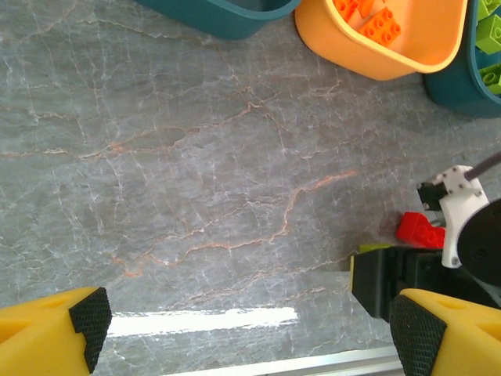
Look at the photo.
Input: Is the strip of image to the left of the red lego at (416, 231) narrower than the strip to its right?
Output: No.
Input: If I flick the orange plastic tray at (432, 23) sideways toward whichever left-or-right border of the image is farthest, does it go left or right?
Output: Left.
